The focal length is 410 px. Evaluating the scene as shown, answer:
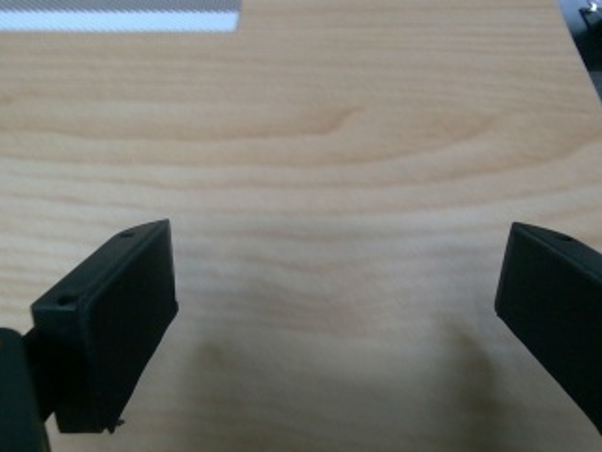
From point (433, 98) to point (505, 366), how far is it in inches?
3.86

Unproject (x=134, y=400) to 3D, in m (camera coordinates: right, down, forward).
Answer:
(-0.043, 0.045, 0.105)

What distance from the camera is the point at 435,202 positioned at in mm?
134

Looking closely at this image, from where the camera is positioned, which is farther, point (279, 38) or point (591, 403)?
point (279, 38)

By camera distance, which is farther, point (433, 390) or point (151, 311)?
point (433, 390)

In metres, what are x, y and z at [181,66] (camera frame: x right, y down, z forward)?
(-0.049, -0.065, 0.167)

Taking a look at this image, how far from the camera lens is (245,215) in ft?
0.43

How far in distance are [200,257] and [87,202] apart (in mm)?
45

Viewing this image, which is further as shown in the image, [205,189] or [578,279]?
[205,189]

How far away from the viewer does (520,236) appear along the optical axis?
86mm

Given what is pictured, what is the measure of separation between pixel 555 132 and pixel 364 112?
0.226ft

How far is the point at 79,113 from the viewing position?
0.507 feet

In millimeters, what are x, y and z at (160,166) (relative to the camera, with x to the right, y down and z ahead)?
(-49, -21, 142)

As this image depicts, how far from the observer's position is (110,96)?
6.26 inches

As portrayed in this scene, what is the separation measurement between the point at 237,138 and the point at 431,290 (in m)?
0.08

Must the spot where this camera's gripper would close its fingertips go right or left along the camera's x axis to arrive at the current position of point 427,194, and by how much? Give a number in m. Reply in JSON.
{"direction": "right", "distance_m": 0.035}

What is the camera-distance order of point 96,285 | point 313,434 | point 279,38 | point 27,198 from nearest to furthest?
point 96,285, point 313,434, point 27,198, point 279,38

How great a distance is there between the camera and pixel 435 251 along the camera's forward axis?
12.5cm

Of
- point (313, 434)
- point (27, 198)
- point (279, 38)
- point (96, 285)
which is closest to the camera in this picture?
point (96, 285)

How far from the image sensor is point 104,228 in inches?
5.10

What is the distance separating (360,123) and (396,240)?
0.05 m

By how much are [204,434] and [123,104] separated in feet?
0.40

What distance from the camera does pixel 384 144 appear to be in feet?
0.48

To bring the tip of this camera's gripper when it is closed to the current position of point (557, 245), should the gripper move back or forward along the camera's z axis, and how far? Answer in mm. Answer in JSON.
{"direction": "back", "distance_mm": 33}

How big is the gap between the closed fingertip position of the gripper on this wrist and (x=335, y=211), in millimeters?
23

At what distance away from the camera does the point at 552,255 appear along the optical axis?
0.257ft

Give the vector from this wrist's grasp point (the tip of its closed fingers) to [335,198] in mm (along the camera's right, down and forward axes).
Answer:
(4, -15, 22)
